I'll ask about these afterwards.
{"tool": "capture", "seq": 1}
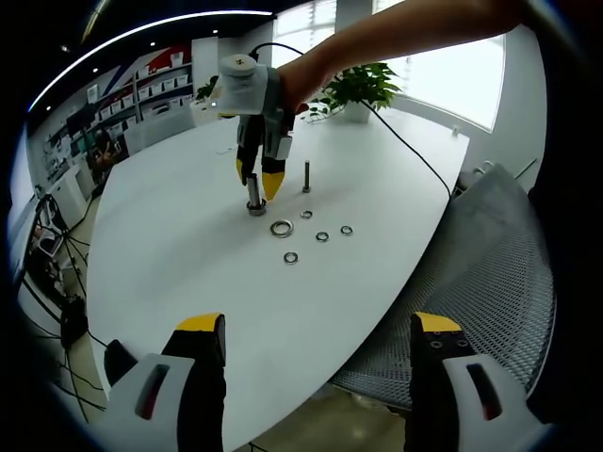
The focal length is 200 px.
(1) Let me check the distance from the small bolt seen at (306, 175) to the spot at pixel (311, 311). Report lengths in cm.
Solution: 24.0 centimeters
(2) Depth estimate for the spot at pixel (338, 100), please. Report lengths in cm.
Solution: 83.4 centimeters
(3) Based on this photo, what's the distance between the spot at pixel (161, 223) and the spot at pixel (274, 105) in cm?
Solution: 28.5 centimeters
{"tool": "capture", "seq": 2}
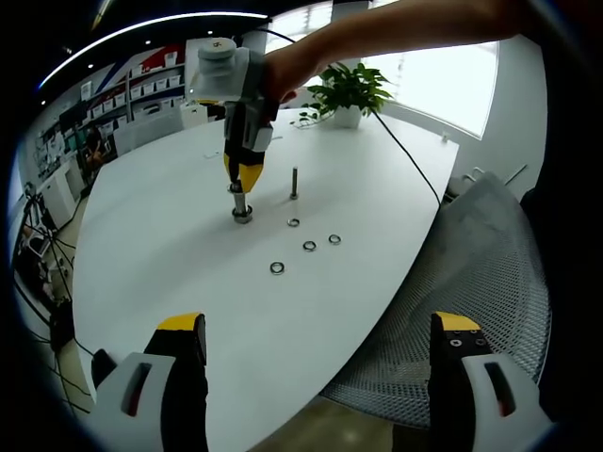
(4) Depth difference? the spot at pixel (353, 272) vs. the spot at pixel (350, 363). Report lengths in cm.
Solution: 8.3 centimeters
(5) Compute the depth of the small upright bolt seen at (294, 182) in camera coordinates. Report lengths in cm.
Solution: 34.8 centimeters
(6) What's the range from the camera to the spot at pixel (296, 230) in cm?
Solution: 30.4 centimeters
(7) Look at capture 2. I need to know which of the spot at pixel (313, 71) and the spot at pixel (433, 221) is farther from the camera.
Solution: The spot at pixel (433, 221)
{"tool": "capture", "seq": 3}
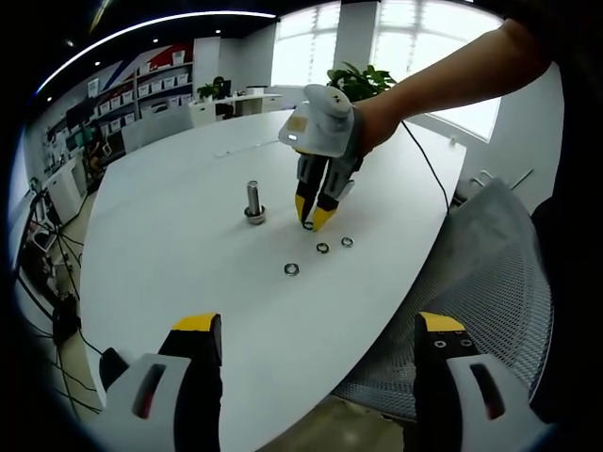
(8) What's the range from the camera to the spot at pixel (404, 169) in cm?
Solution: 58.0 centimeters
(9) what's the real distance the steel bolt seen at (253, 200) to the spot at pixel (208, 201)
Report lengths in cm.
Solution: 13.4 centimeters
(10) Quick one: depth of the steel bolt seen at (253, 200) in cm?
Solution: 28.7 centimeters
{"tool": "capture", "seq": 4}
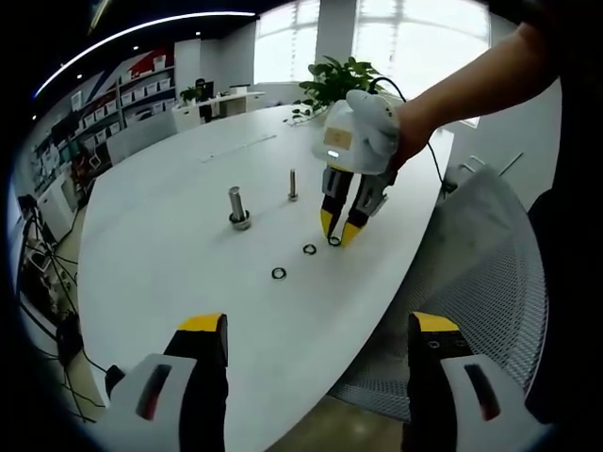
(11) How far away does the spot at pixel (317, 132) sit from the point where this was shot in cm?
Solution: 75.2 centimeters
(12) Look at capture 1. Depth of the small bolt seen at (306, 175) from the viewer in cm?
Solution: 35.5 centimeters
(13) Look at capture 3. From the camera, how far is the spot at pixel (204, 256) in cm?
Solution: 25.3 centimeters
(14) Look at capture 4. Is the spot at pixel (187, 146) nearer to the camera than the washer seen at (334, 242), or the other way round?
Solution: The washer seen at (334, 242)
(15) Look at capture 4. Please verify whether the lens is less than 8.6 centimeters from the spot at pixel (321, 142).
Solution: No
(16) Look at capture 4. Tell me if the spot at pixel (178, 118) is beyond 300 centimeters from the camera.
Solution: No
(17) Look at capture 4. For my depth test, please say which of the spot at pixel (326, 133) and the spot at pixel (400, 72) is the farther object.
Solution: The spot at pixel (400, 72)
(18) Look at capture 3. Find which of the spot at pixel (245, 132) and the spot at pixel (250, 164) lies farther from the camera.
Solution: The spot at pixel (245, 132)
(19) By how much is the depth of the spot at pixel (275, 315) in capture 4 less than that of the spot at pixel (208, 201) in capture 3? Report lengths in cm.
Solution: 14.3 centimeters
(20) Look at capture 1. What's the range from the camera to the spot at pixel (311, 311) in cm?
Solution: 20.5 centimeters
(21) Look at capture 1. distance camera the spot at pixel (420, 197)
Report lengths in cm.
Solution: 39.4 centimeters
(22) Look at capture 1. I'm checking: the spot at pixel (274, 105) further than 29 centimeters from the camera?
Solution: No
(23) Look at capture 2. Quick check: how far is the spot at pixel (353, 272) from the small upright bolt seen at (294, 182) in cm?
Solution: 19.1 centimeters
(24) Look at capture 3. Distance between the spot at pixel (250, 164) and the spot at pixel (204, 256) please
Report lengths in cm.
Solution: 31.7 centimeters
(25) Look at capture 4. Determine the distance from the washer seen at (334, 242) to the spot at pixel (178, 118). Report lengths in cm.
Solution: 201.5 centimeters
